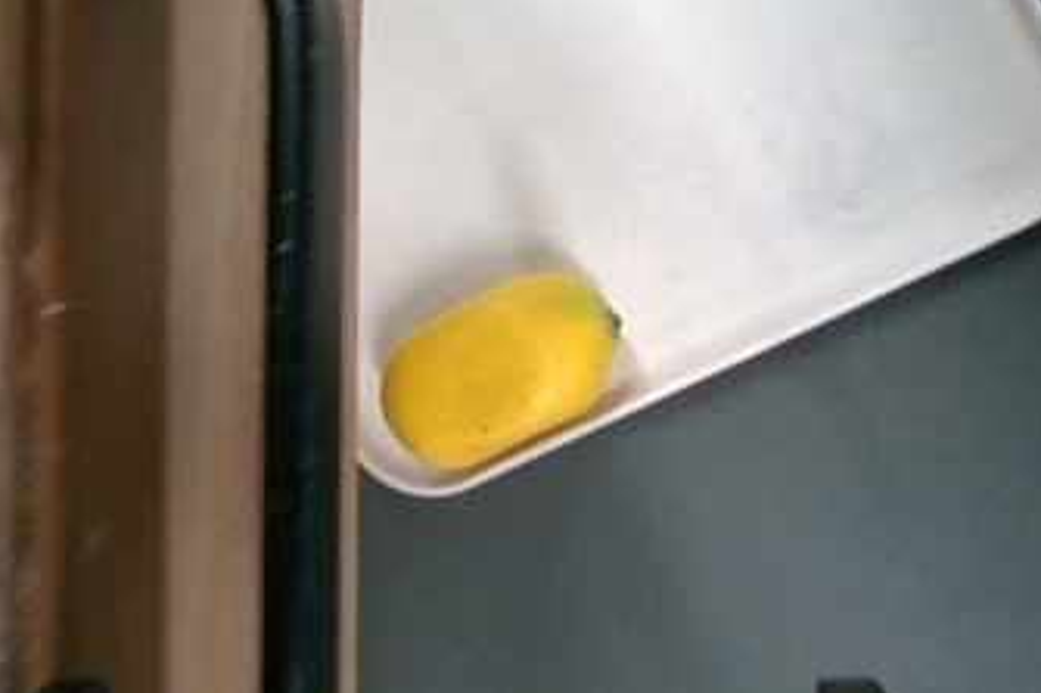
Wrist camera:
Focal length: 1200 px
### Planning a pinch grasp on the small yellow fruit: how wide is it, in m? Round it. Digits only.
0.05

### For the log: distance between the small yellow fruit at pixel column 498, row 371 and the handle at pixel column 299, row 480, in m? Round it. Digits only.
0.23

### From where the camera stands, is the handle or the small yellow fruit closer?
handle

